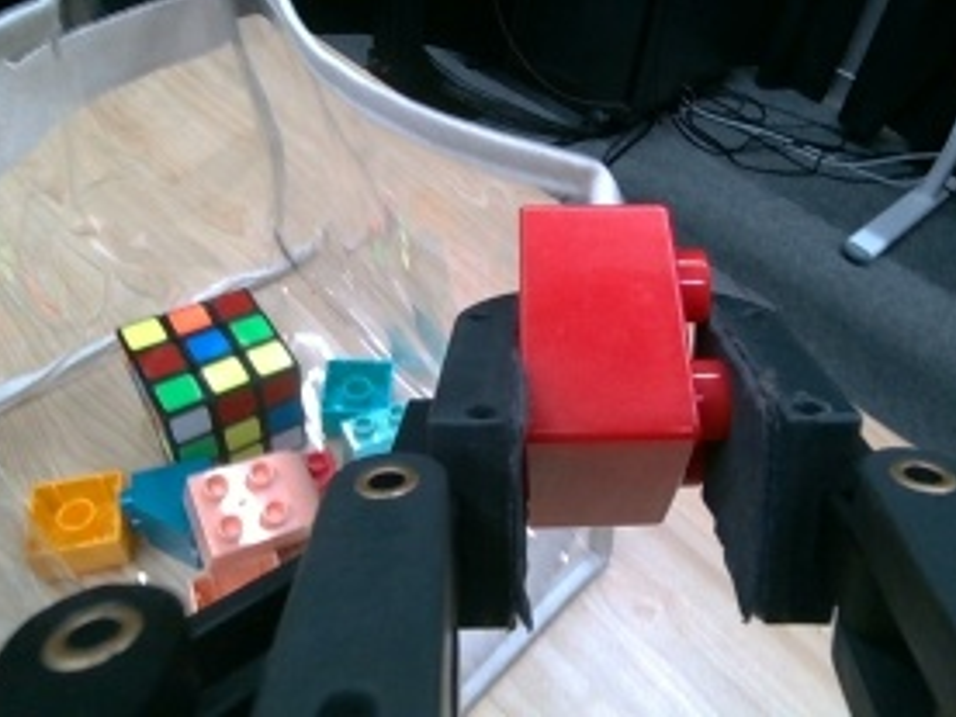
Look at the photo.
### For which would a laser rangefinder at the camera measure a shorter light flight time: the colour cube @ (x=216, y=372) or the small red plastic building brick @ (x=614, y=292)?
the small red plastic building brick

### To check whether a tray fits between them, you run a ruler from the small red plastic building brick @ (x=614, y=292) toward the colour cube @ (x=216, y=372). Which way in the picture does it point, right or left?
left

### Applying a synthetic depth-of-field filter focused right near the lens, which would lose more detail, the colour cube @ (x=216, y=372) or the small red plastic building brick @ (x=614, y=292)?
the colour cube

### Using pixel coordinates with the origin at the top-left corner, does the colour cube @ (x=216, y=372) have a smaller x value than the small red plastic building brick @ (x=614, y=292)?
yes

